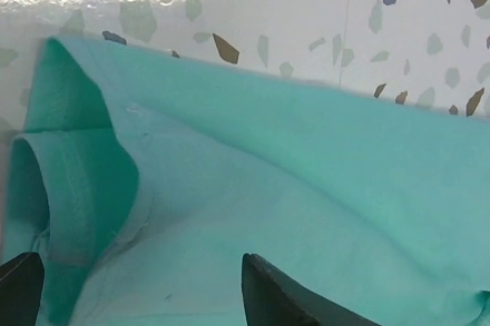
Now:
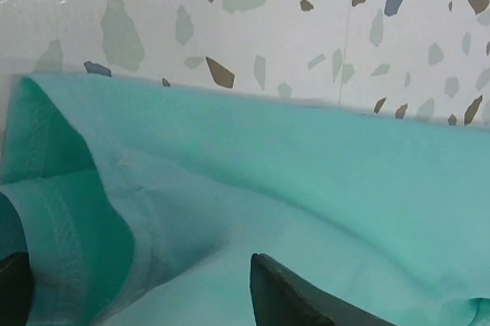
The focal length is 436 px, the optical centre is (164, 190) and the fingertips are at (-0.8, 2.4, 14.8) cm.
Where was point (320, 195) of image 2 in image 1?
[320, 171]
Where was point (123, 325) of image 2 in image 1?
[126, 268]
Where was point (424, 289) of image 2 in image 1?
[426, 276]
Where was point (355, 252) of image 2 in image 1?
[355, 228]
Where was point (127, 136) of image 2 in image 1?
[138, 96]
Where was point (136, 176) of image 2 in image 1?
[143, 123]
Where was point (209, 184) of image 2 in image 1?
[212, 144]
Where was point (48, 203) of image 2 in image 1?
[64, 151]
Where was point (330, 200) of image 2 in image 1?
[330, 177]
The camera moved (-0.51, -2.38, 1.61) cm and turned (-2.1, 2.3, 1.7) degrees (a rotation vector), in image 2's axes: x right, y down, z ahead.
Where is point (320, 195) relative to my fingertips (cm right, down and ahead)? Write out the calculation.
In image 1: (320, 171)
Lens distortion: small
Corrected for the turn = (320, 171) rotated by (2.1, -2.3, -1.7) degrees = (300, 151)
Shift in y = 151 − 195 = -44 px
Pixels from centre = 151 − 190 = -39 px
Depth = (focal length × move down − pixels from centre × move ahead) / shift = (436 × (-2.38) − (-39) × 1.61) / (-44) = (-1037.68 − (-62.79)) / (-44) = -974.89 / (-44) = 22.2 cm
Right of the camera = (x − centre x) × depth / focal length = (320 − 164) × 22.2 / 436 = 7.9 cm
Down from the camera = (y − centre y) × depth / focal length = (195 − 190) × 22.2 / 436 = 0.3 cm
Offset = (right, down, depth) − fingertips = (7.9, 0.3, 22.2) − (-0.8, 2.4, 14.8) = (8.7, -2.1, 7.4) cm
Between the fingers? no
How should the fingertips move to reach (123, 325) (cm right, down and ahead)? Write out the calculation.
In image 1: (126, 268)
Lens distortion: small
Corrected for the turn = (126, 268) rotated by (2.1, -2.3, -1.7) degrees = (111, 253)
Shift in y = 253 − 325 = -72 px
Pixels from centre = 253 − 190 = 63 px
Depth = (focal length × move down − pixels from centre × move ahead) / shift = (436 × (-2.38) − 63 × 1.61) / (-72) = (-1037.68 − 101.43) / (-72) = -1139.11 / (-72) = 15.8 cm
Right of the camera = (x − centre x) × depth / focal length = (123 − 164) × 15.8 / 436 = -1.5 cm
Down from the camera = (y − centre y) × depth / focal length = (325 − 190) × 15.8 / 436 = 4.9 cm
Offset = (right, down, depth) − fingertips = (-1.5, 4.9, 15.8) − (-0.8, 2.4, 14.8) = (-0.7, 2.5, 1.0) cm
Between the fingers? no
